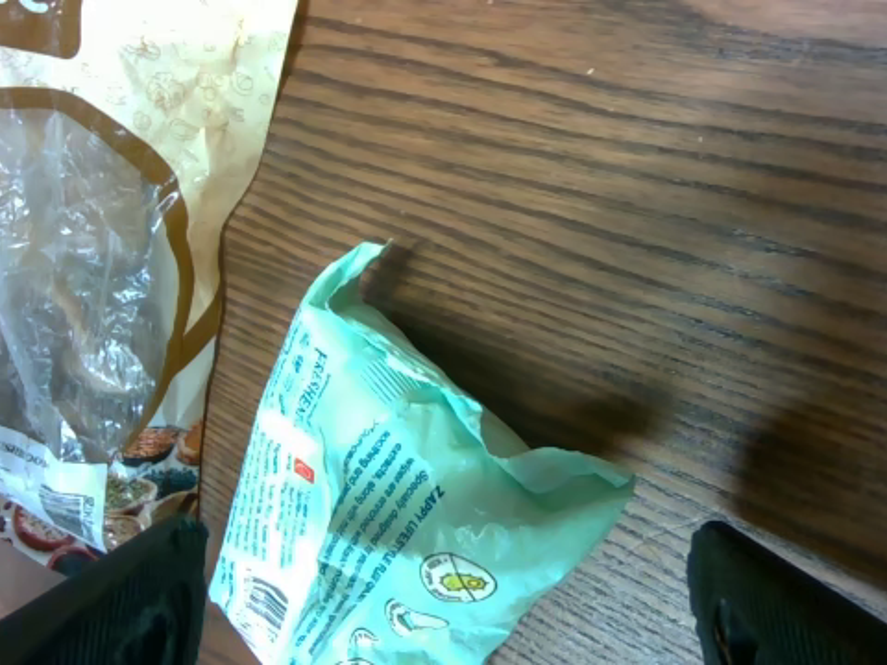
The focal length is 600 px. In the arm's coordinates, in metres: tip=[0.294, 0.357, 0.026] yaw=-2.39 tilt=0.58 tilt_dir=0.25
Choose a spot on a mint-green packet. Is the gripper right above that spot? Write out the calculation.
Mint-green packet: at (411, 518)
Spot straight below the gripper: (459, 549)
Offset right in the image ≈ -0.007 m
Offset up in the image ≈ 0.006 m
Image right, in the arm's axes = (cos(yaw), sin(yaw)) = (cos(-2.39), sin(-2.39)) = (-0.731, -0.683)
Image up, in the arm's axes = (-sin(yaw), cos(yaw)) = (0.683, -0.731)
Move = offset right × image right + offset up × image up = -0.007 × (-0.731, -0.683) + 0.006 × (0.683, -0.731) = (0.009, 0.000) m
Target = tip + move = (0.294, 0.357) + (0.009, 0.000) = (0.303, 0.357) m
Length of the move = √(0.009² + 0.000²) = 0.009 m
Lined up (within 0.02 m)? 0.009 < 0.02, so yes
